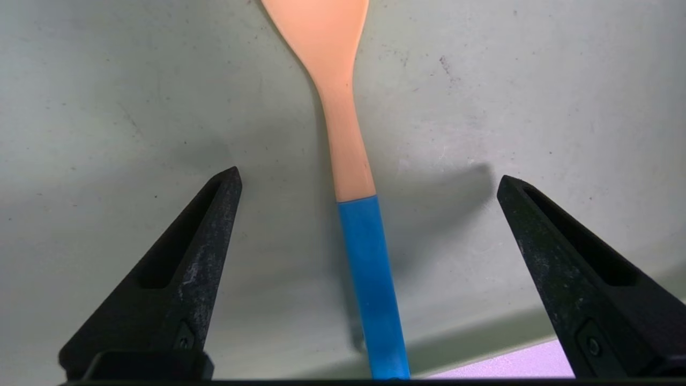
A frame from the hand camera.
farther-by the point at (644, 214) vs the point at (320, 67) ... 3 centimetres
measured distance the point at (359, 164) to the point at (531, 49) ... 7 centimetres
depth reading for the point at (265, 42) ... 12 centimetres
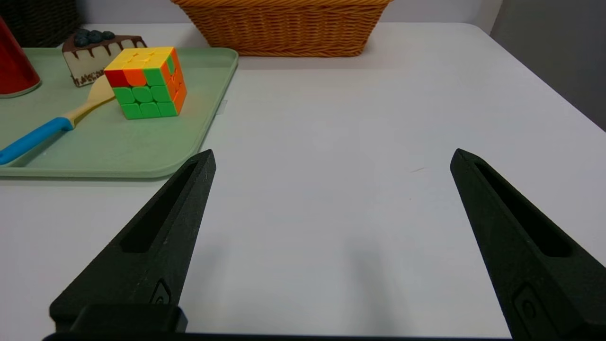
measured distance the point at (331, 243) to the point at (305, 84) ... 23 centimetres
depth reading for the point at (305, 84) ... 38 centimetres
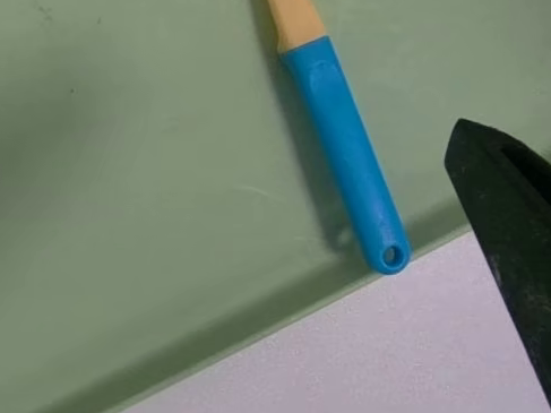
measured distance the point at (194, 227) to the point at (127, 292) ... 3 centimetres
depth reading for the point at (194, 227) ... 24 centimetres
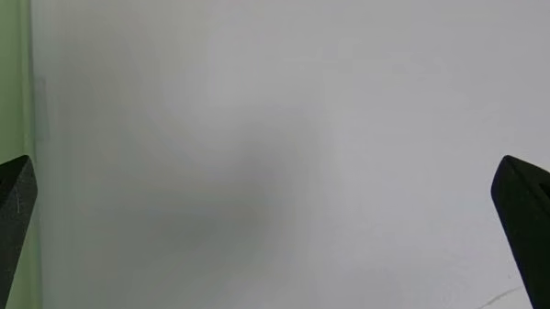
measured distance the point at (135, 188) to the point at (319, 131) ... 9 centimetres
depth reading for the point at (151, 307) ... 26 centimetres
